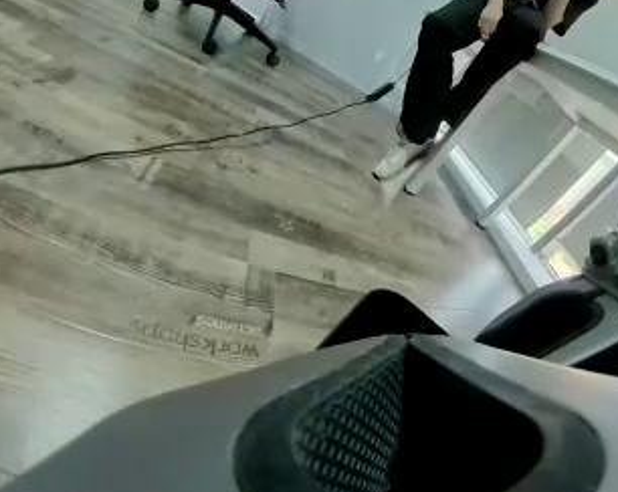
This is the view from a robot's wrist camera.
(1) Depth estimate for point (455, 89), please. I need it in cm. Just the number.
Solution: 88.4
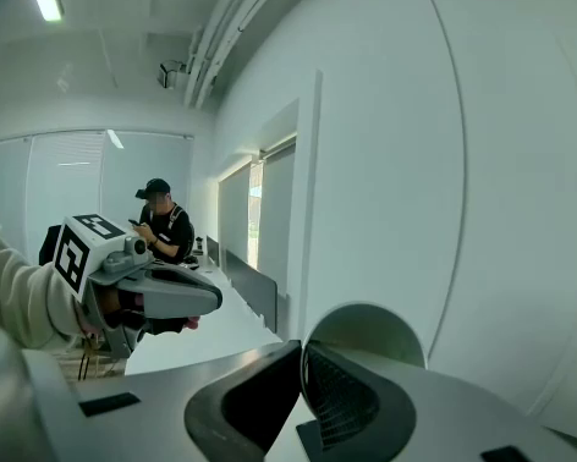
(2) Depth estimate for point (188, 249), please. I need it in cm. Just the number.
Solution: 162.3
